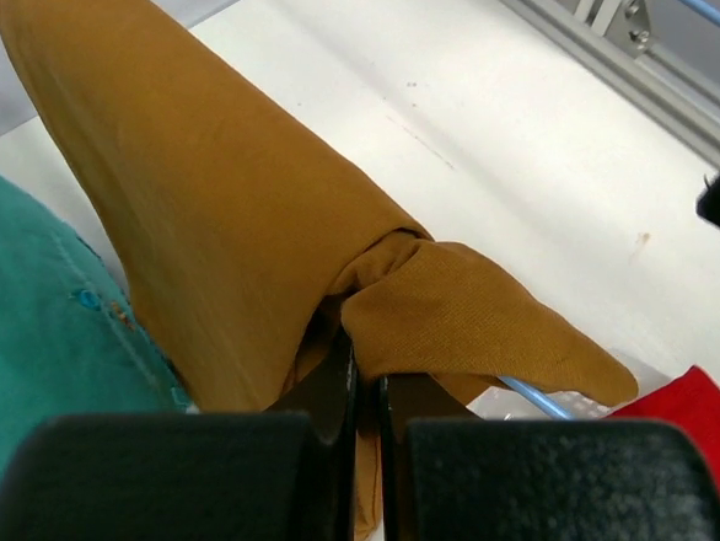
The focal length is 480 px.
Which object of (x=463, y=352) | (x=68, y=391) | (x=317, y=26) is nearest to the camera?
(x=463, y=352)

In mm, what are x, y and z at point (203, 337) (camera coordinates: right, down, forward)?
(-65, 28, 201)

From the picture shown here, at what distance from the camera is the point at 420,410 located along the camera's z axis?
0.260 feet

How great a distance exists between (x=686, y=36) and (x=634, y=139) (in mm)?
99

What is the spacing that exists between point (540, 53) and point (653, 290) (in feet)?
0.915

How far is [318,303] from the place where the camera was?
124mm

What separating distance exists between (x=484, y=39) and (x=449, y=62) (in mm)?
51

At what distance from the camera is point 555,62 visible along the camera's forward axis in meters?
0.503

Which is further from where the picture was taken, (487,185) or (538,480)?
(487,185)

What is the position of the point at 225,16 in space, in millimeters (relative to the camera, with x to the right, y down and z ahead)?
(-155, -293, 557)

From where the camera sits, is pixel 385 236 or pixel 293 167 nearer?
pixel 385 236

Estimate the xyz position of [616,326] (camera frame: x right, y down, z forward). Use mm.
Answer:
(216, 47, 396)

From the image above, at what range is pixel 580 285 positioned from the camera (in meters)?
0.411

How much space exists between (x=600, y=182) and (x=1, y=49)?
588 mm

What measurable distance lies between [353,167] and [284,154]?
2.2cm

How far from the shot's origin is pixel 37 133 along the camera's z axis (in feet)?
1.678

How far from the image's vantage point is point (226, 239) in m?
0.145

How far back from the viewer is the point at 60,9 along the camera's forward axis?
0.189 m

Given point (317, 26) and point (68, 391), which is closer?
point (68, 391)

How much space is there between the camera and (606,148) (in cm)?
46.1

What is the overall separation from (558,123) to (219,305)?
428 millimetres

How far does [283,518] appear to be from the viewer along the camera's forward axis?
1.32 inches

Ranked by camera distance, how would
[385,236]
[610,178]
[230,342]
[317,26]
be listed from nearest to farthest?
[385,236] < [230,342] < [610,178] < [317,26]
